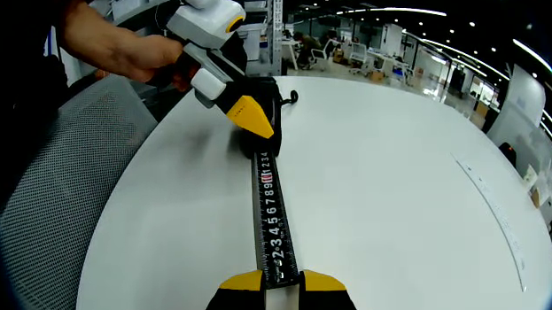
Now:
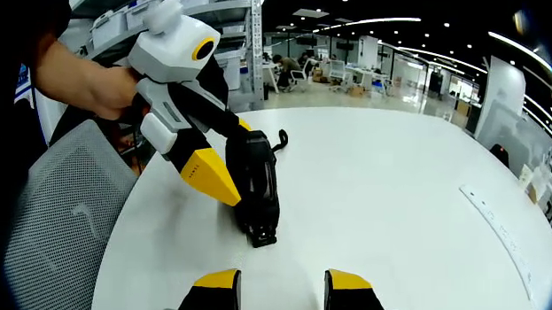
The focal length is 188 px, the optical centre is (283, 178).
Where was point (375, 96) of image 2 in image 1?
[394, 84]
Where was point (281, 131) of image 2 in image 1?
[293, 91]
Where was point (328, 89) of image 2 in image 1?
[347, 71]
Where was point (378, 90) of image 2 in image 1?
[398, 78]
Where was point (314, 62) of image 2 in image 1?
[336, 43]
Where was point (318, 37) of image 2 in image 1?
[342, 19]
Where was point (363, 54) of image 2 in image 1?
[386, 41]
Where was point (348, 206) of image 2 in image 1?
[345, 156]
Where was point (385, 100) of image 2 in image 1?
[404, 89]
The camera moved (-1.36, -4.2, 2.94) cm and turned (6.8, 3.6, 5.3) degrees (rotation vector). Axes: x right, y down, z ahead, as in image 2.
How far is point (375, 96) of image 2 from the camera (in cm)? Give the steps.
In image 1: (394, 84)
Lens distortion: too large to triangulate
Depth ≈ 369.0 cm
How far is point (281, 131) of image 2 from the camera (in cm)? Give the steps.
In image 1: (293, 91)
Lens distortion: too large to triangulate
Depth ≈ 36.7 cm
